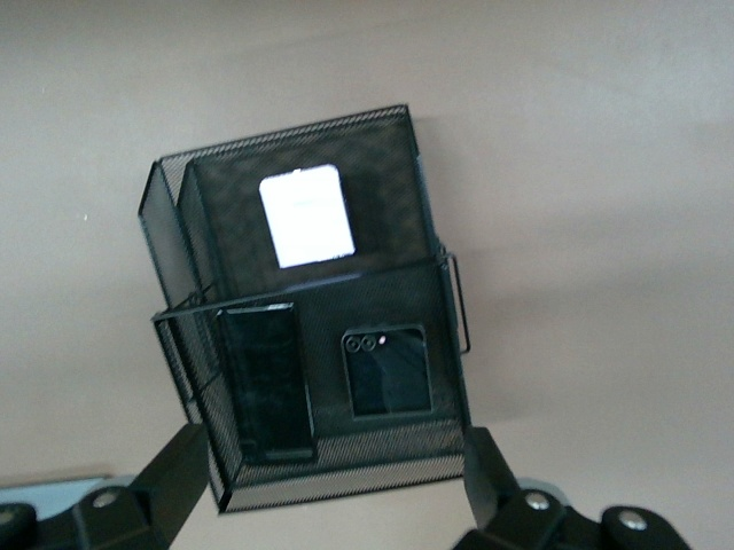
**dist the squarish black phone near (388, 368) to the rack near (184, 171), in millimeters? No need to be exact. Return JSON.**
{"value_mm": 294}

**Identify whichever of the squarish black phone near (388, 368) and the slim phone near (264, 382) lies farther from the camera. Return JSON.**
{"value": "slim phone"}

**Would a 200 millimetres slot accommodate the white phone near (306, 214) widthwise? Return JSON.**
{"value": true}

